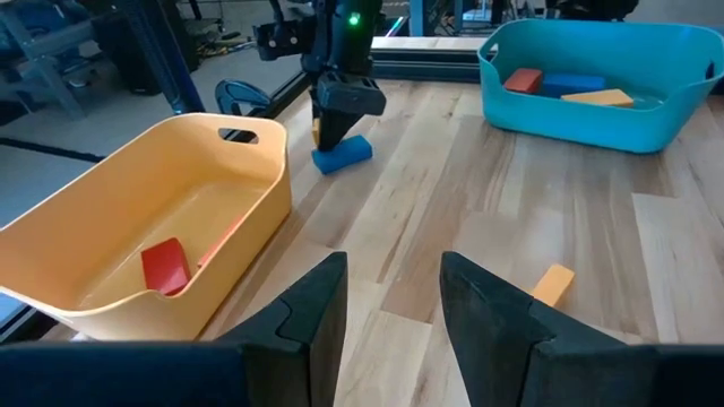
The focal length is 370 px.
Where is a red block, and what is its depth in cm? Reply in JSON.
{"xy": [166, 273], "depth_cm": 28.6}
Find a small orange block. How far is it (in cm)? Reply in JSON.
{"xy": [557, 280], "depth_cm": 22.5}
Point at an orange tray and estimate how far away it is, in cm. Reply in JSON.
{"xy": [187, 184], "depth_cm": 37.2}
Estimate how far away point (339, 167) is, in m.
0.389
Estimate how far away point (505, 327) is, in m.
0.068
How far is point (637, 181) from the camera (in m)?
0.324
